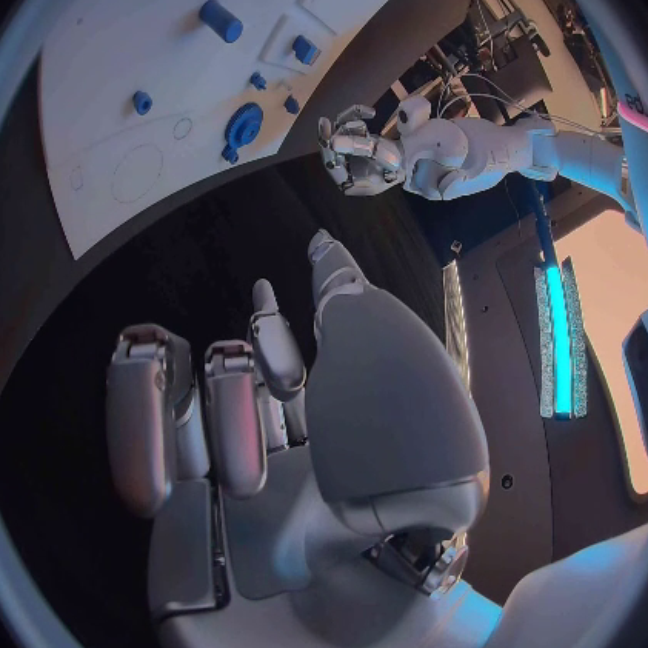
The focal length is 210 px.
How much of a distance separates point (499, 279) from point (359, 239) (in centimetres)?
175.6

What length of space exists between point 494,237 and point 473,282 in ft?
2.700

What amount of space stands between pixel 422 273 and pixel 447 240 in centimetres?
107.7

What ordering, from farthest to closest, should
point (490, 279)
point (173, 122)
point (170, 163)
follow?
1. point (490, 279)
2. point (170, 163)
3. point (173, 122)

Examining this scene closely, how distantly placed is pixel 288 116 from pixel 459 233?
296.0cm

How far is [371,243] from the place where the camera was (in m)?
1.294

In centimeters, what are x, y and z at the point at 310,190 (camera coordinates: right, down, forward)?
(-6.8, -52.8, 93.8)

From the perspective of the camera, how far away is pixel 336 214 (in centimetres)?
107.2

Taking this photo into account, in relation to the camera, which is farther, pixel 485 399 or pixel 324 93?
pixel 485 399

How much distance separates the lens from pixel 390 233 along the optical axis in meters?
1.605

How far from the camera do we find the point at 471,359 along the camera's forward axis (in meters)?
1.481

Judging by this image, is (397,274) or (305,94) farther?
(397,274)

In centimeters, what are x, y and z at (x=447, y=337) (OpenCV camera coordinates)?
(122.0, 11.1, 184.4)

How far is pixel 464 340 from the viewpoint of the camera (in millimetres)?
1654

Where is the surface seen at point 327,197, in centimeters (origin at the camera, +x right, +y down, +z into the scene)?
(1.7, -54.8, 104.6)

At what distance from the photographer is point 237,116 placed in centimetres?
20.2

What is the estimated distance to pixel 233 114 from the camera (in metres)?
0.201

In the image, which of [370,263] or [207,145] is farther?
[370,263]

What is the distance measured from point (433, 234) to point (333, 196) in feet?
6.838

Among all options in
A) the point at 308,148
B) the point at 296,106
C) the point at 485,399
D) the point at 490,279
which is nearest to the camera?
the point at 296,106

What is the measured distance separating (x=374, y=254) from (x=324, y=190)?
0.460 meters

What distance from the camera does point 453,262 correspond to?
8.539 ft

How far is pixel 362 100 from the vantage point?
458 millimetres
